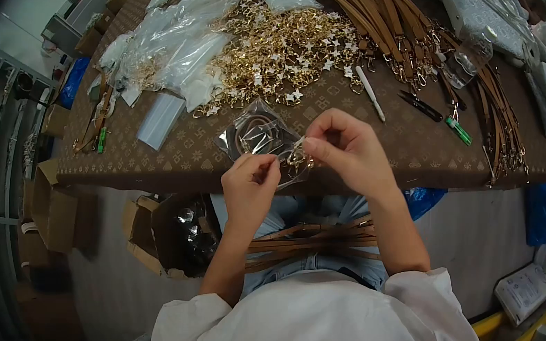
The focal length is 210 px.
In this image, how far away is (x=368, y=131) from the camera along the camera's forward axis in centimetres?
19.9

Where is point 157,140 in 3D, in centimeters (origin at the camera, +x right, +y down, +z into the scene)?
(-25.2, -6.6, 41.1)

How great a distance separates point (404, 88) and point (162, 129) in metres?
0.508

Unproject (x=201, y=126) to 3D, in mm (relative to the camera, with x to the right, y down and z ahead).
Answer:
(-142, -89, 399)

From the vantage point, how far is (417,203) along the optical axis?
0.817 m

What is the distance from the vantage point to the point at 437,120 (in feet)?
1.011

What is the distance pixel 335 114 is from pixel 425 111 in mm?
256

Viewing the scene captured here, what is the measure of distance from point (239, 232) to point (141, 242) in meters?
0.977

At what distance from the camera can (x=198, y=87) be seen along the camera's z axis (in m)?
0.393

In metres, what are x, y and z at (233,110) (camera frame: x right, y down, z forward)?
(-0.077, -0.115, 0.393)

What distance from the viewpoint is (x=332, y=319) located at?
0.620ft

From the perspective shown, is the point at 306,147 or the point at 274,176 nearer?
the point at 306,147

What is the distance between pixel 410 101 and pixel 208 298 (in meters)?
0.493

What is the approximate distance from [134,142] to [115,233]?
3.745 feet

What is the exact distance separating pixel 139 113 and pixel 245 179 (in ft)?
1.243

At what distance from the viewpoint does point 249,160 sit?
0.281 m

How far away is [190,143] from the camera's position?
1.295 feet

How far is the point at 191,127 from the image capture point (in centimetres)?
40.2

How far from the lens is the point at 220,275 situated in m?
0.311
